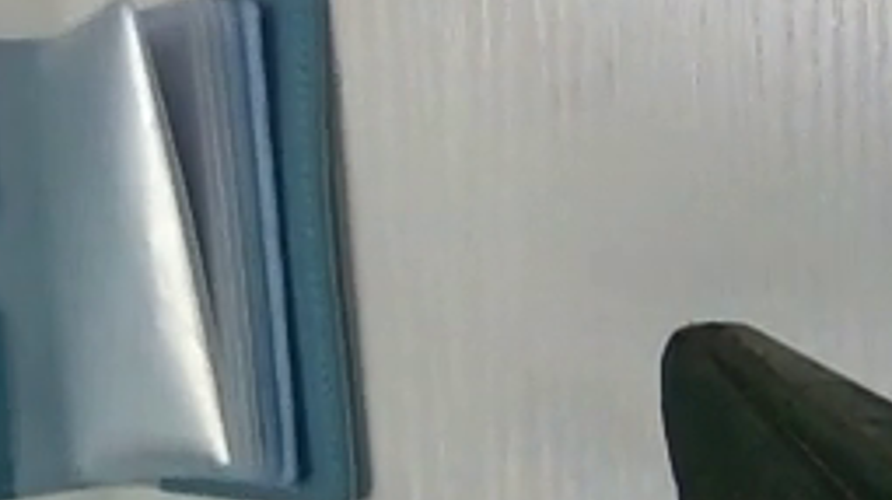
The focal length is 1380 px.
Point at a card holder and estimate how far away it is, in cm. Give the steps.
Pixel: (78, 222)
Endpoints: (14, 44), (48, 490)
Apparent size = √((48 − 14)² + (490 − 44)²) = 447 px
Real size ≈ 9.9 cm
Depth = focal length × real size / apparent size = 1380 × 9.9 / 447 = 30.6 cm
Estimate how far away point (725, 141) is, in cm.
20.7
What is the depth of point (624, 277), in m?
0.219
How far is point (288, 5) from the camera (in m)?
0.267
